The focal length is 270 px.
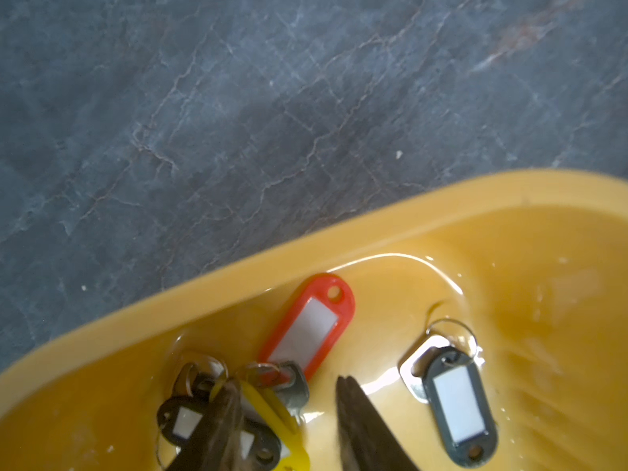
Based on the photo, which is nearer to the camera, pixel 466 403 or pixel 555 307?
pixel 555 307

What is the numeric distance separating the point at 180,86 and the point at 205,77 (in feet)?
0.034

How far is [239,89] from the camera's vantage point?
10.3cm

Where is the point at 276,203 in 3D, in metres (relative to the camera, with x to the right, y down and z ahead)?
(-0.016, -0.012, 0.106)

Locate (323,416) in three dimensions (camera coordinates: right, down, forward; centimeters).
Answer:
(0.3, 7.0, 11.0)

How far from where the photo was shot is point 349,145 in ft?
0.358

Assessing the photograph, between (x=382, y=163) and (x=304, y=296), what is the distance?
0.059 metres

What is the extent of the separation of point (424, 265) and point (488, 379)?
5.2 cm

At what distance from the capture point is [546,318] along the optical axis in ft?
0.299

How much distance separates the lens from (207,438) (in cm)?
6.4

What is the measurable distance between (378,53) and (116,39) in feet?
0.334

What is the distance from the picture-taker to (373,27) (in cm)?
10.8

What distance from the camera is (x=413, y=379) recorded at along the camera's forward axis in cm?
11.3

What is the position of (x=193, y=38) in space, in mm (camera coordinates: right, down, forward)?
(-47, -72, 99)

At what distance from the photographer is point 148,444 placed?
3.84 inches

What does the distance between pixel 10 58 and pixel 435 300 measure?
18.7 cm

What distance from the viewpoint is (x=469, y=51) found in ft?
0.374

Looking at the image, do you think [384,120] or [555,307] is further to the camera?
[384,120]

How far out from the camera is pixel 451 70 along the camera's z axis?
113mm

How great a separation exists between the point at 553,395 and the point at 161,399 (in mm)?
143
